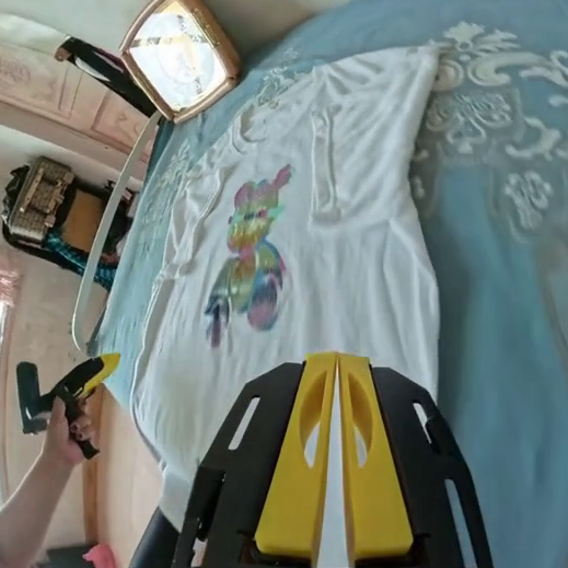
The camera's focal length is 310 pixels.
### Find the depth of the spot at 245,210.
0.526 m

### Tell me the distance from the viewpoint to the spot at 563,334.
0.162 m

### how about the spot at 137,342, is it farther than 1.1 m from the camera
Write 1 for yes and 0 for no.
0

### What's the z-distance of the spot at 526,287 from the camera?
0.194 m

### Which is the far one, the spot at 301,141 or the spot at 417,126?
The spot at 301,141

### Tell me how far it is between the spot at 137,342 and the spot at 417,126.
0.720 m

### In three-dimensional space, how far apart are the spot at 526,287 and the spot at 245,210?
0.435 m

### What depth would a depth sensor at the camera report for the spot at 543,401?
0.154 m

